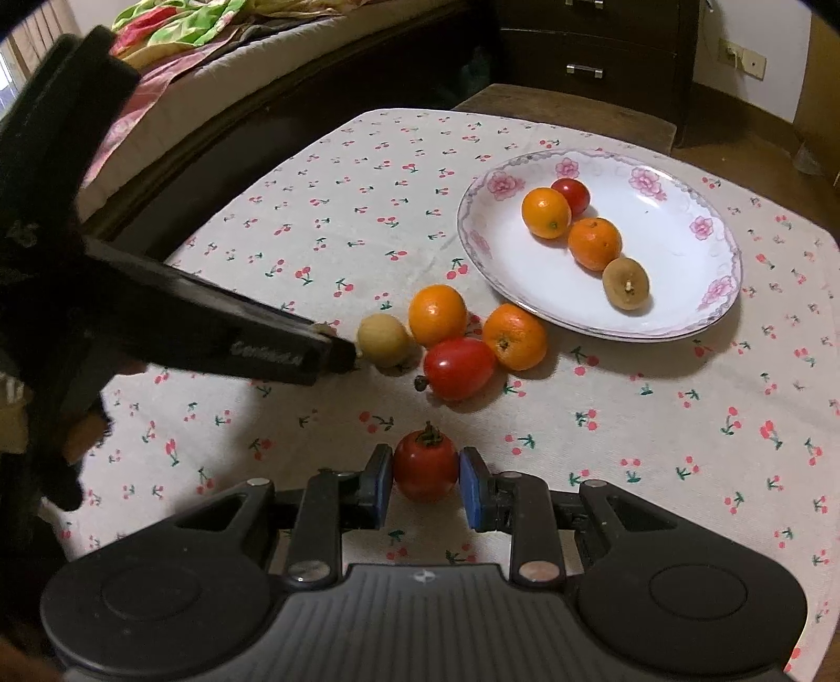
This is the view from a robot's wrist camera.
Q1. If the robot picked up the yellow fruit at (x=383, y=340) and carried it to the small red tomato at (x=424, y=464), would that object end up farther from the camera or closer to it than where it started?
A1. Closer.

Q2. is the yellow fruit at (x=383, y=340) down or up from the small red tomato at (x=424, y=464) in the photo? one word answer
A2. Up.

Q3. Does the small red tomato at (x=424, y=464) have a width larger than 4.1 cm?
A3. No.

